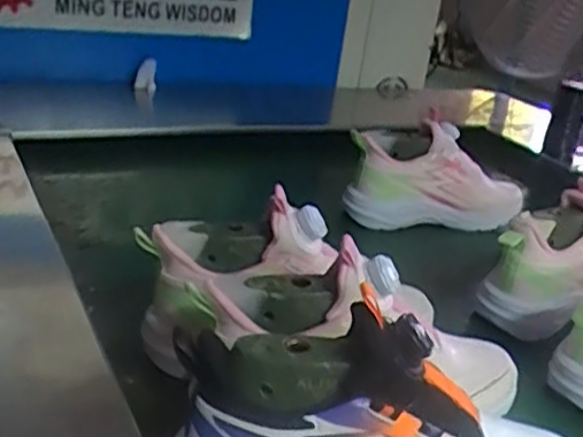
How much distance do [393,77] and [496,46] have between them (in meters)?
0.313

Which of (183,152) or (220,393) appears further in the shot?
(183,152)

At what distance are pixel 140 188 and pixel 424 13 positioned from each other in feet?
2.020

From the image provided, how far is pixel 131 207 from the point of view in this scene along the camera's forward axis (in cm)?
103.4

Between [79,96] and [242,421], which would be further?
[79,96]

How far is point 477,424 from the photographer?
1.484 ft

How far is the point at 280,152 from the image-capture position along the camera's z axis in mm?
1211

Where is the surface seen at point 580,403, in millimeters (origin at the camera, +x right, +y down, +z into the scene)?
(235, 151, 600)

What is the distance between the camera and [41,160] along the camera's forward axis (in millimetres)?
1116

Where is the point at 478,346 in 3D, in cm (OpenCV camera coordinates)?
(14.8, 10.1, 58.3)

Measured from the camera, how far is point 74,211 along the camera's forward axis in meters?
0.844

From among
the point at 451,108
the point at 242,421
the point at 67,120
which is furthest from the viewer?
the point at 451,108

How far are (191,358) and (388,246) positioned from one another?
53.9cm

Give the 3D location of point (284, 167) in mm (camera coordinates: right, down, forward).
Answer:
(-11, -84, 1219)

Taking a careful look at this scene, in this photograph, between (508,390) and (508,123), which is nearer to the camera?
(508,390)

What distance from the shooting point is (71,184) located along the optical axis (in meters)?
0.974

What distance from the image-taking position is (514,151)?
1277mm

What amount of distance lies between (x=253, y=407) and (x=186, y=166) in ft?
2.401

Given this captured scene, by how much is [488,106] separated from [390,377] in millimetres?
1300

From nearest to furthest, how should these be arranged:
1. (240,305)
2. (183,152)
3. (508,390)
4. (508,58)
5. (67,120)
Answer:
1. (240,305)
2. (508,390)
3. (183,152)
4. (67,120)
5. (508,58)

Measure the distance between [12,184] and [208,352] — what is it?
93.0cm

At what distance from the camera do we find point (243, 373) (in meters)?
0.425

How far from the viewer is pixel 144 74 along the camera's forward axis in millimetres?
1152
